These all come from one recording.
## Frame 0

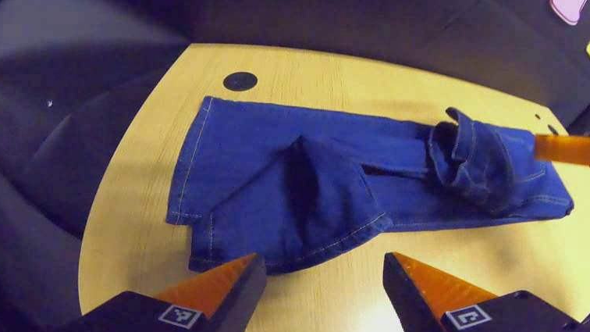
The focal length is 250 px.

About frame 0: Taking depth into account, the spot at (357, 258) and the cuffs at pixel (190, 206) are 0.178 m apart.
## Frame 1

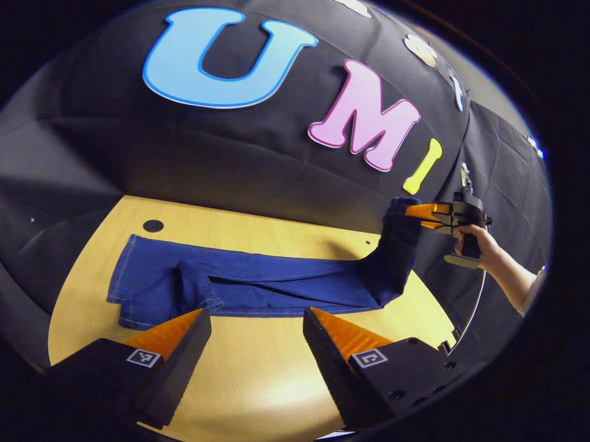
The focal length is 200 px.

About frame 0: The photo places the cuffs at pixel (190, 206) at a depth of 0.243 m.
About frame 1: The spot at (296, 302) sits 0.382 m from the camera.
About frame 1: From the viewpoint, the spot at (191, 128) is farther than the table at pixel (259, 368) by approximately 0.112 m.
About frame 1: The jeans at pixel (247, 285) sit 0.374 m from the camera.
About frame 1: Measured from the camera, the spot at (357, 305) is 0.444 m away.
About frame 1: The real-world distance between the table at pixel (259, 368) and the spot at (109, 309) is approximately 0.277 m.
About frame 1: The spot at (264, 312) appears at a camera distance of 0.329 m.
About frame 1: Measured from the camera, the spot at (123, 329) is 0.170 m away.
